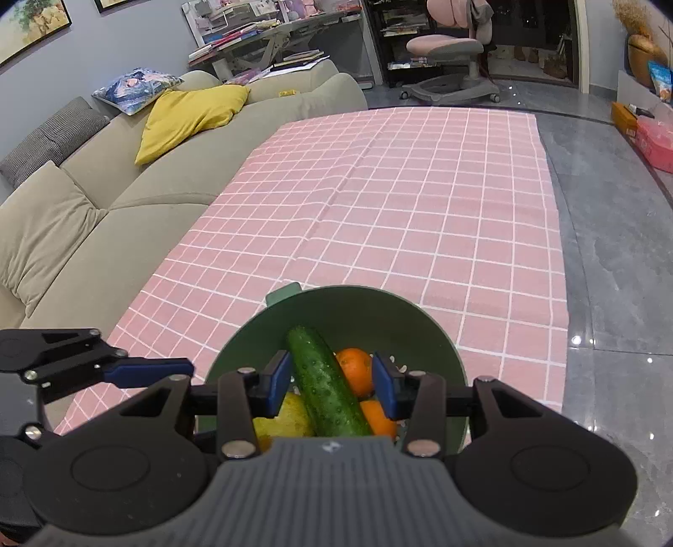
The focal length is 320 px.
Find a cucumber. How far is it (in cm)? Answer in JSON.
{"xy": [332, 407], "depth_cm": 20.3}
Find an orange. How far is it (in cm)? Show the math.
Location: (356, 361)
Edges: (349, 348), (370, 393)
Size in the image = √((370 − 349)² + (393 − 348)²) = 50 px
Real size ≈ 4.3 cm
Depth = focal length × real size / size in the image = 320 × 4.3 / 50 = 27.5 cm
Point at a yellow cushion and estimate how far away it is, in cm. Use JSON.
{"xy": [181, 115], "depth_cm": 101.9}
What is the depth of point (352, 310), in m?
0.26
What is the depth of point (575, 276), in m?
0.70
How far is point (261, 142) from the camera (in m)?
0.79
